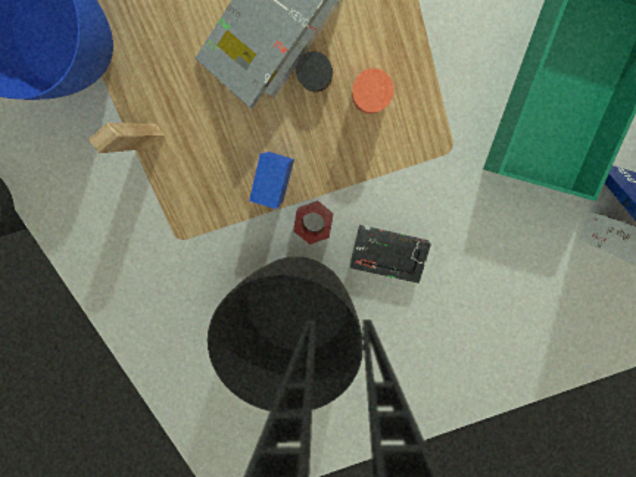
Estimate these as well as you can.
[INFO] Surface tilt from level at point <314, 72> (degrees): 0 degrees
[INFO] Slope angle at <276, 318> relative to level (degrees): 0 degrees
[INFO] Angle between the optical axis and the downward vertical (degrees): 16 degrees
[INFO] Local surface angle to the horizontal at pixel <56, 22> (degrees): 0 degrees
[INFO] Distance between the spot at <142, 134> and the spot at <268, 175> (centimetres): 12.0 centimeters
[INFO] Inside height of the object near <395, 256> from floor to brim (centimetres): 0.8 centimeters
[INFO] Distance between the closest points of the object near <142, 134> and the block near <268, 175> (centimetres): 10.7 centimeters
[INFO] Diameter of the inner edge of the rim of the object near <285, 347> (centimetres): 14.3 centimeters
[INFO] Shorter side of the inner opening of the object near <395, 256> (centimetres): 2.9 centimeters
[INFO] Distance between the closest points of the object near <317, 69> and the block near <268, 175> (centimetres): 6.9 centimeters
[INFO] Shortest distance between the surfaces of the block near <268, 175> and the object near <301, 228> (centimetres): 1.7 centimeters
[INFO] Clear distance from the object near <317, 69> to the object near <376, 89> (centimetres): 2.2 centimeters
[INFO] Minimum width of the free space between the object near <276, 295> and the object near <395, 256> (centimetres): 1.6 centimeters
